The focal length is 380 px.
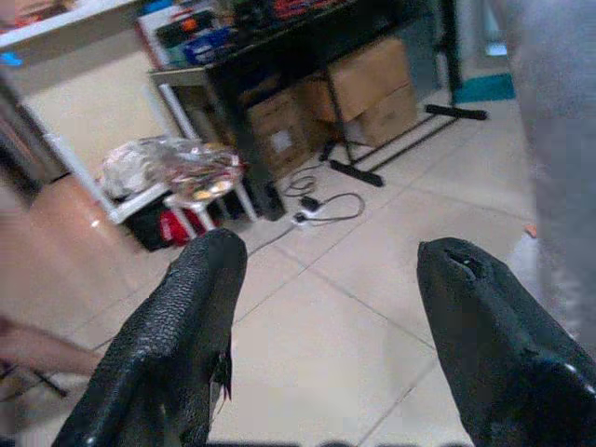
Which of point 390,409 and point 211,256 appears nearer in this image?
point 211,256

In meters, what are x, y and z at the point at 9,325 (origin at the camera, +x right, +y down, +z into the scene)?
(-0.776, 0.273, 0.994)

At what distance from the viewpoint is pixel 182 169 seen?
1414mm

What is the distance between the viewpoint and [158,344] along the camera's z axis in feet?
0.198

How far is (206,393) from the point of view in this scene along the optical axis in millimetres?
70

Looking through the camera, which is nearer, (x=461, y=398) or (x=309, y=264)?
(x=461, y=398)

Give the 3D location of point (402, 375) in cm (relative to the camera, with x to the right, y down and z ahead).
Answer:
(24.1, 37.5, 92.5)

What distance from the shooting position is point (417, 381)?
2.971ft

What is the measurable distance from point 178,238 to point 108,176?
0.404 m

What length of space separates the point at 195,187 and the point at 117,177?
0.458 meters

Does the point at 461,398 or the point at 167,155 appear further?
the point at 167,155

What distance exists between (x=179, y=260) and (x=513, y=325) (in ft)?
0.217

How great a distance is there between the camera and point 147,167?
1653 mm

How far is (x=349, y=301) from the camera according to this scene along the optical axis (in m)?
1.146

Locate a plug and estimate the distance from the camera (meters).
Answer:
[313,203], 1.525 meters

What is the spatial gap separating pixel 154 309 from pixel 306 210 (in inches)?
57.59

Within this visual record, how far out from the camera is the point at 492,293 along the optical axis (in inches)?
2.79

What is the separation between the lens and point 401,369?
0.938 metres
